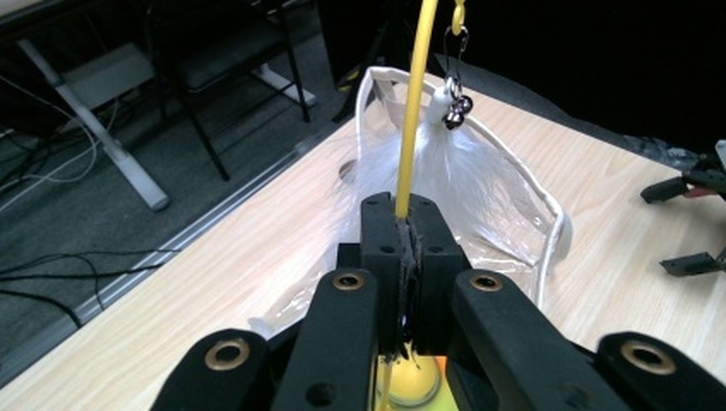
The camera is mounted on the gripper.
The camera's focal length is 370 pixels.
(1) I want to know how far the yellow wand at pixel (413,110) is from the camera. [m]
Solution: 0.095 m
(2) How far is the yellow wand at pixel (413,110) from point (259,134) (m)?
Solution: 1.593 m
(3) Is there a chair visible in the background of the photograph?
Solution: Yes, there is.
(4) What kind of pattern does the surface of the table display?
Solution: A light wood grain
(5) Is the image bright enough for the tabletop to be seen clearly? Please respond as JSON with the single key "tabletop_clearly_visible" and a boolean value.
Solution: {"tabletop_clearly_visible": true}
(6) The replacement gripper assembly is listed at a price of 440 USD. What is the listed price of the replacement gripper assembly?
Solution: The replacement gripper assembly is listed at 440 USD.
